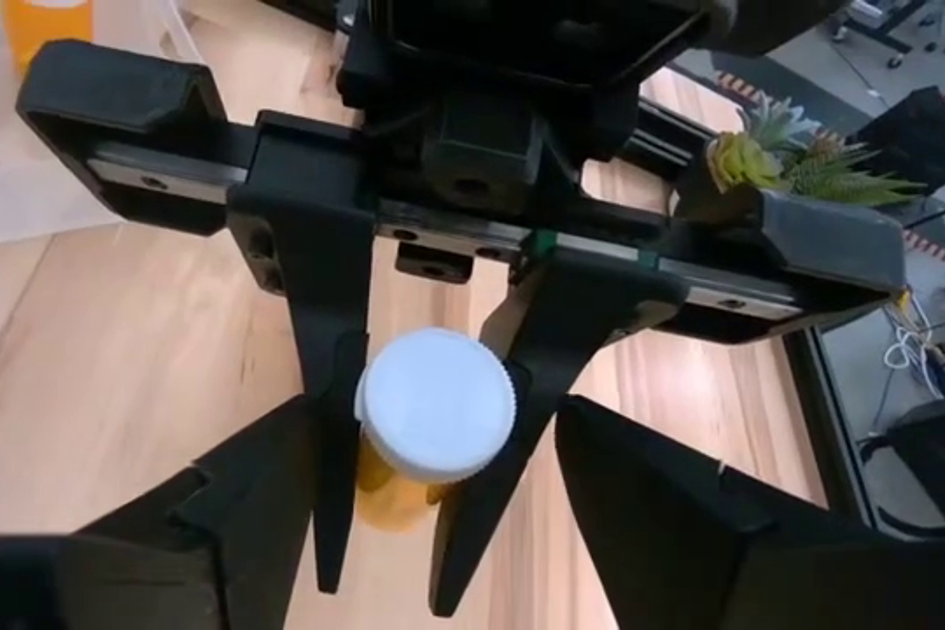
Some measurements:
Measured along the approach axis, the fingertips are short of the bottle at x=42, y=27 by 19.7 cm.
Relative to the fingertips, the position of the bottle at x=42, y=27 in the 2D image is higher.
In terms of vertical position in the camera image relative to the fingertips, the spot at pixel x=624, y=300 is further up.
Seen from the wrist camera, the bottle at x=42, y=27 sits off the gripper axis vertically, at 9.3 cm up.
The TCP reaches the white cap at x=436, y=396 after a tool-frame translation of 0.3 cm left, 1.2 cm up and 1.5 cm back.
